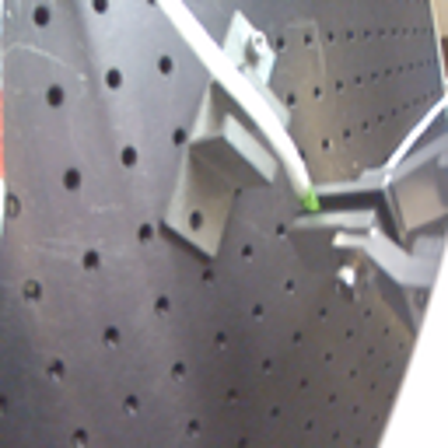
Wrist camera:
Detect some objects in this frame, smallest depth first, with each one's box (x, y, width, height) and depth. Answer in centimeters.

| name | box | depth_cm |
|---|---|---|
| gray metal bracket | [164, 14, 126, 245] | 15.4 |
| silver metal bolt | [248, 32, 22, 28] | 17.8 |

